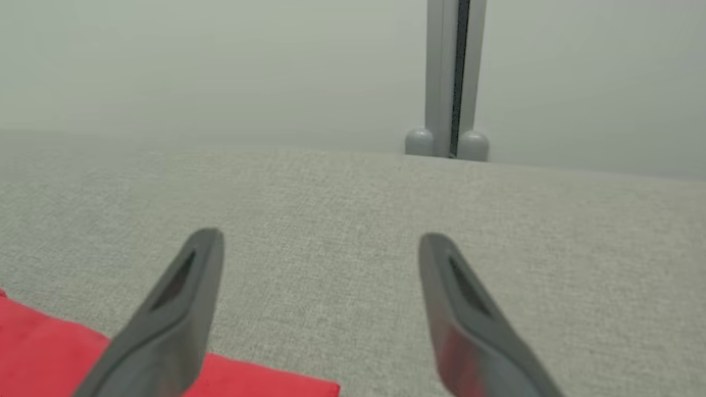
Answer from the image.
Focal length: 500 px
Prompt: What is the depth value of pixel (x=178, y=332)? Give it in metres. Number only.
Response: 0.079

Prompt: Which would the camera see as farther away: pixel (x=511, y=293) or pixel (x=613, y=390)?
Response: pixel (x=511, y=293)

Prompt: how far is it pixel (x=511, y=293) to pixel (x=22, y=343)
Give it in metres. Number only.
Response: 0.239

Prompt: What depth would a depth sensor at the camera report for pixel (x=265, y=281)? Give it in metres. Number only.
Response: 0.279

